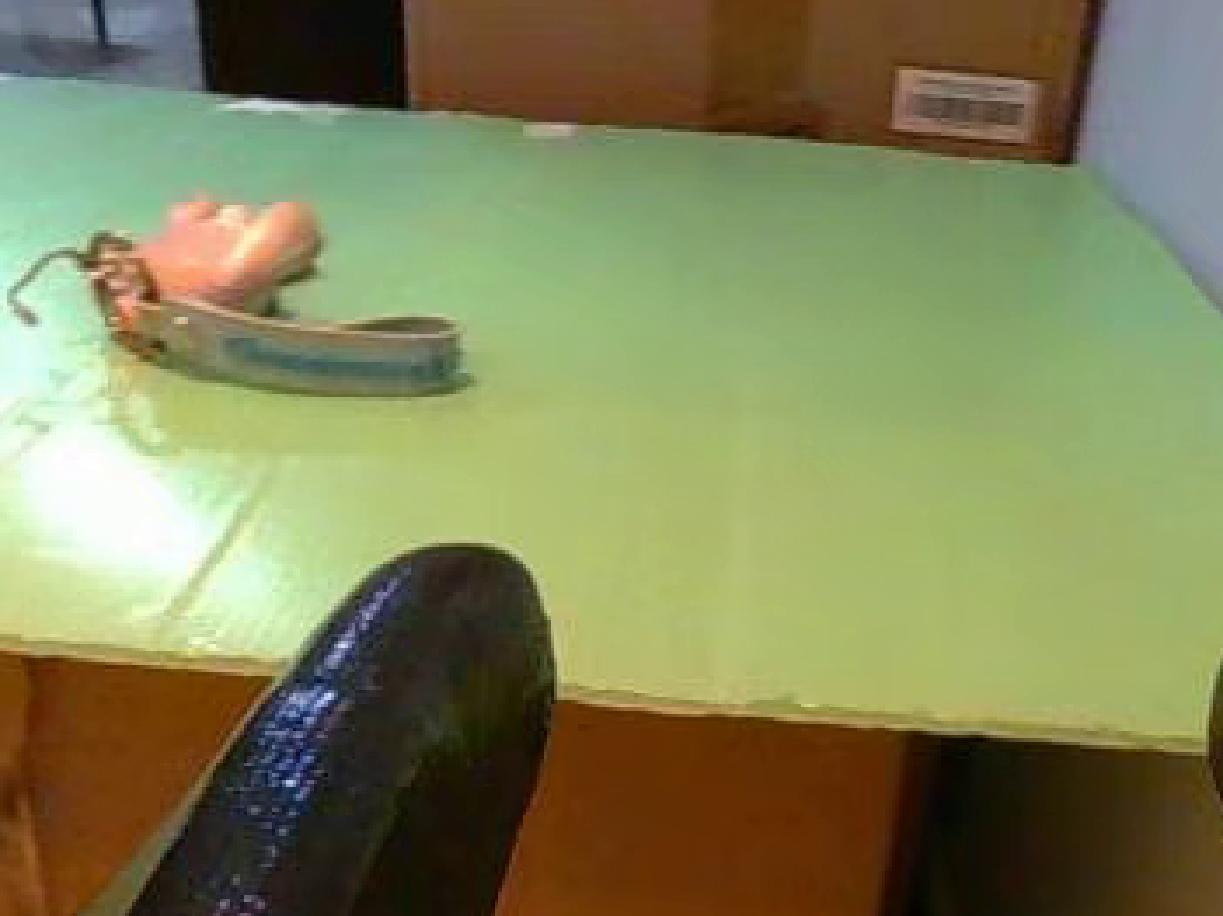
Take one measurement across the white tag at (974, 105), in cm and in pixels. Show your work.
Actual span ≈ 7.4 cm
Endpoints: (893, 98), (1035, 112)
Span in the image = √((1035 − 893)² + (112 − 98)²) = 143 px
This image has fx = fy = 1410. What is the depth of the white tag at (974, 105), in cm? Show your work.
Distance from the camera = focal length × actual span / span in the image = 1410 × 7.4 / 143 = 73.0 cm
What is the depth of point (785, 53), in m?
0.71
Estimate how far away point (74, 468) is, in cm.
30.5
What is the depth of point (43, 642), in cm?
24.4
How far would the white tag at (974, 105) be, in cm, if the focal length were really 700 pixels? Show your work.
Distance from the camera = focal length × actual span / span in the image = 700 × 7.4 / 143 = 36.2 cm
